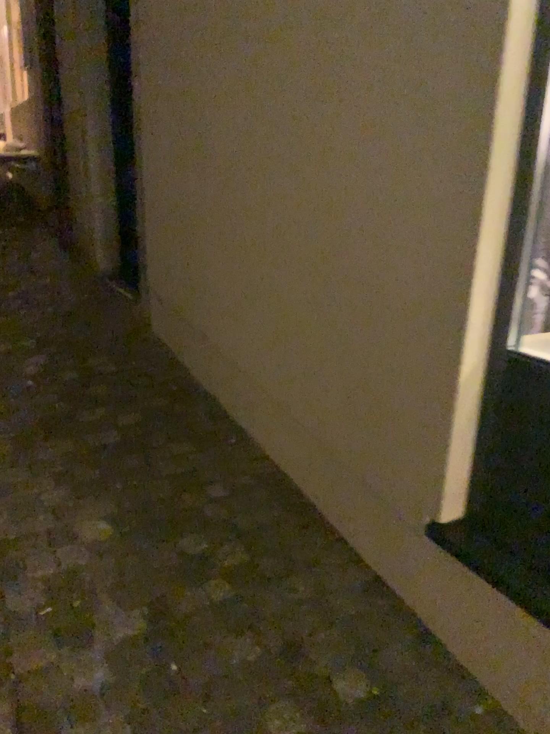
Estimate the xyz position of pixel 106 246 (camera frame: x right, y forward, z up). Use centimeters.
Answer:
(-130, 477, 87)

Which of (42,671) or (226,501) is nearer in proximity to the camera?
(42,671)

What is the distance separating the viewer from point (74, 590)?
1.70 meters

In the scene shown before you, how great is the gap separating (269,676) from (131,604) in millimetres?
431

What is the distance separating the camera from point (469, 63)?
4.23 feet

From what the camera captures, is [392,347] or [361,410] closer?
[392,347]

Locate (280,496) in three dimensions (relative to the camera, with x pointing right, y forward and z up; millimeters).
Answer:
(24, 2168, -482)

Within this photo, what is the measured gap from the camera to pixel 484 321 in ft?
4.50

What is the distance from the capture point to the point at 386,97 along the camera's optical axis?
60.0 inches

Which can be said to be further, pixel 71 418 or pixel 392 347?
pixel 71 418

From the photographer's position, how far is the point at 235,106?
2279mm

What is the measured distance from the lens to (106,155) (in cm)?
445

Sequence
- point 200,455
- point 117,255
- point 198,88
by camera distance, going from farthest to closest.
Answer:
point 117,255
point 198,88
point 200,455

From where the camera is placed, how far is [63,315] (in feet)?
12.2

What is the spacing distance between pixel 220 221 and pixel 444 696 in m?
1.83

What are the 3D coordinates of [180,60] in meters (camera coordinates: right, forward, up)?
(-0.41, 2.68, 1.30)

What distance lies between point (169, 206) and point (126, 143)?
159 cm

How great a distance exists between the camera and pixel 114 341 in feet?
11.1

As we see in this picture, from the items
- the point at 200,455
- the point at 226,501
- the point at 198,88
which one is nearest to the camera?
the point at 226,501

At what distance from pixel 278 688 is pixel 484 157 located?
1.28 meters

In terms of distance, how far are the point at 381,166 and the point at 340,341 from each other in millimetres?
525

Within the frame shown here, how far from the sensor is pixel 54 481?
2.16 m

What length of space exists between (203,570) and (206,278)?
4.37 ft
